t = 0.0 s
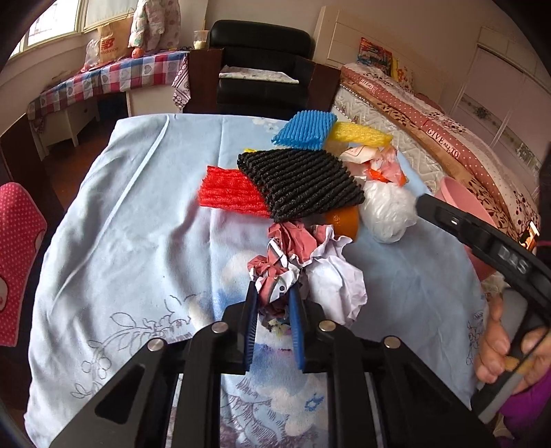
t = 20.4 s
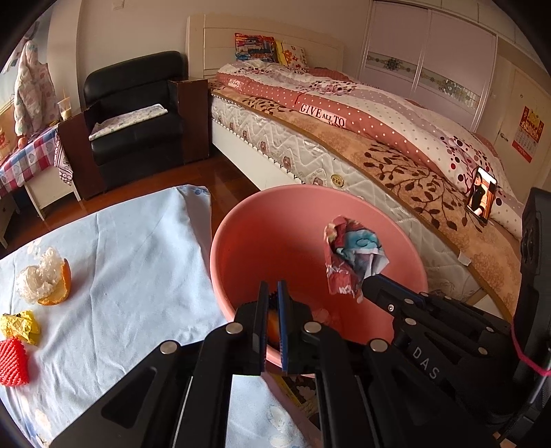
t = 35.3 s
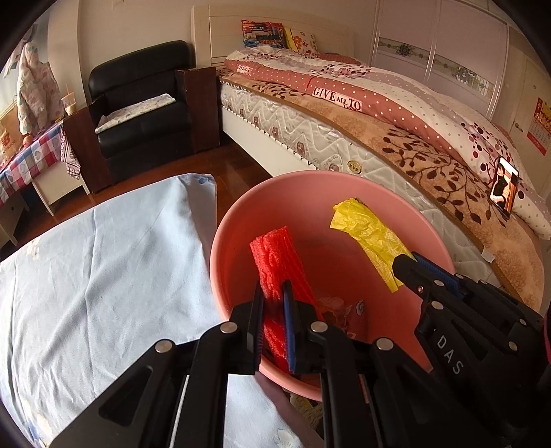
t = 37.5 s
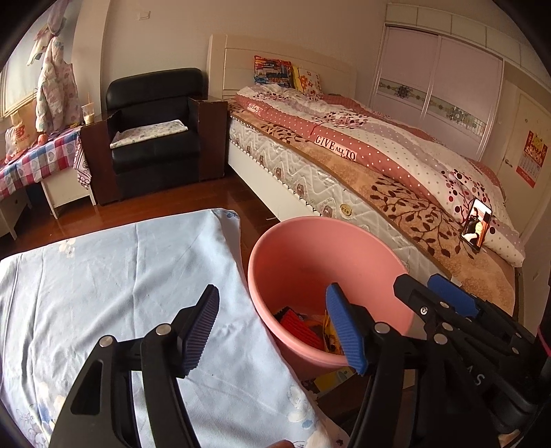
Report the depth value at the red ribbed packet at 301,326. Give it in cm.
32.8 cm
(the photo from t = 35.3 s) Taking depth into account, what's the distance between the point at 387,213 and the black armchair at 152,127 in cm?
117.5 cm
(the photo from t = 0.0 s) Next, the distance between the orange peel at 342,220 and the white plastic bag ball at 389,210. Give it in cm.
4.8 cm
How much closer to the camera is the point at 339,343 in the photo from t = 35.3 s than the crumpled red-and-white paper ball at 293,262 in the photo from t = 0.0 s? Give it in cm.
6.3 cm
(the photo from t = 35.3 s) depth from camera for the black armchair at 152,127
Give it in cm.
90.0 cm
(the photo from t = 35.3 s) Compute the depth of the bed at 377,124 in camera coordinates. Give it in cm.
43.5 cm
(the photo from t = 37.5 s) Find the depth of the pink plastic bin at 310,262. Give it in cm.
37.0 cm
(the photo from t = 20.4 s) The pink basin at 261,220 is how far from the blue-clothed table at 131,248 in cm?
16.5 cm
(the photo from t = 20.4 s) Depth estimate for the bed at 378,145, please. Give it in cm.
48.6 cm
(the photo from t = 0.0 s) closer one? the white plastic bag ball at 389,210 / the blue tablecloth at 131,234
The blue tablecloth
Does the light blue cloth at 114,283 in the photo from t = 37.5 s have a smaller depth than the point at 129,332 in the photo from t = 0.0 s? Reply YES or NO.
NO
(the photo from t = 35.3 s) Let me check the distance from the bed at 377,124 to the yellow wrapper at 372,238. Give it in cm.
43.4 cm
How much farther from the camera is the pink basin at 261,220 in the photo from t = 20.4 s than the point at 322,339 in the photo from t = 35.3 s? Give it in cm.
18.6 cm
